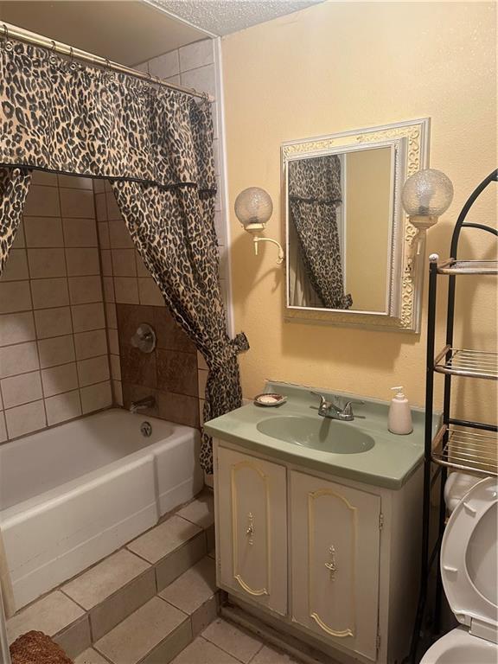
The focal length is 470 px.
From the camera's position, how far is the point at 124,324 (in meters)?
2.81

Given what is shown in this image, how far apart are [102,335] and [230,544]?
5.13 ft

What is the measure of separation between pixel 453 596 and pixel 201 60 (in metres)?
2.31

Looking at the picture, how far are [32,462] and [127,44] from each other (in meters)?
2.17

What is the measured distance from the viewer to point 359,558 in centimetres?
153

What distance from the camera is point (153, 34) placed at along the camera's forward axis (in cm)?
203

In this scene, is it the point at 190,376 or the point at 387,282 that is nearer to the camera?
the point at 387,282

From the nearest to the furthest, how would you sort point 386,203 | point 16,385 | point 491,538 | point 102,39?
point 491,538
point 386,203
point 102,39
point 16,385

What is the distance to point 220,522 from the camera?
75.2 inches

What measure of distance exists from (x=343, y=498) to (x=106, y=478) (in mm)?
1093

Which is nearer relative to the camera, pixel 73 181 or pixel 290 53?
pixel 290 53

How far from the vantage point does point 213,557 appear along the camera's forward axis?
2.24 metres

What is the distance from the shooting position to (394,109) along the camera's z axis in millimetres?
1667

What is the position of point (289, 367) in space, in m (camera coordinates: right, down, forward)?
(0.18, 0.16, 2.12)

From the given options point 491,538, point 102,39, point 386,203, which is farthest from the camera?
point 102,39

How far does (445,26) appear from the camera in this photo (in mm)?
1517

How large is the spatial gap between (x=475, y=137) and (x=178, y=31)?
1.32 metres

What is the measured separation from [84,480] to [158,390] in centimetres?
74

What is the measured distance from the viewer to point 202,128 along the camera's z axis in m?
2.08

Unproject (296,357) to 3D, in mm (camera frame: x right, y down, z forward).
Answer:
(211, 114, 2086)

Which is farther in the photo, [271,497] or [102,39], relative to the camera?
[102,39]

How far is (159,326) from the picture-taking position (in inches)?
102

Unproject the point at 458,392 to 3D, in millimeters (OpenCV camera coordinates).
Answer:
(755, 216, 1679)
